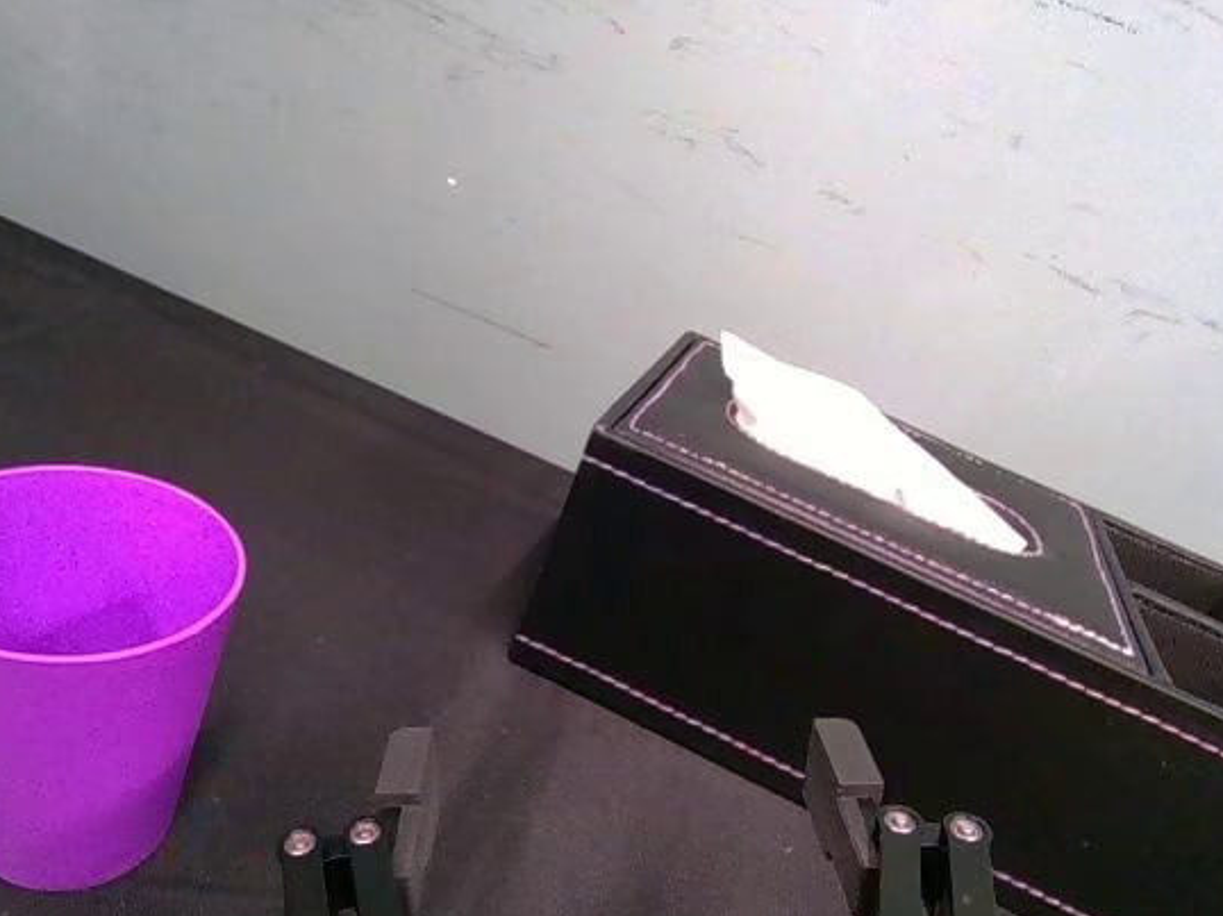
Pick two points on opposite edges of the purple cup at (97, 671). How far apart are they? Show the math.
True size ≈ 9.3 cm
Endpoints: (30, 466), (156, 848)
Apparent size = √((156 - 30)² + (848 - 466)²) = 402 px
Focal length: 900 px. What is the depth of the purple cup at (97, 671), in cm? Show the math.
Distance from the camera = focal length × true size / apparent size = 900 × 9.3 / 402 = 20.8 cm
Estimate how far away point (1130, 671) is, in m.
0.241
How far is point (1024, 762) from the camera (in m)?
0.262
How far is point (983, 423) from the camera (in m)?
0.612
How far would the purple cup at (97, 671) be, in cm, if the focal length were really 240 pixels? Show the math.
Distance from the camera = focal length × true size / apparent size = 240 × 9.3 / 402 = 5.6 cm
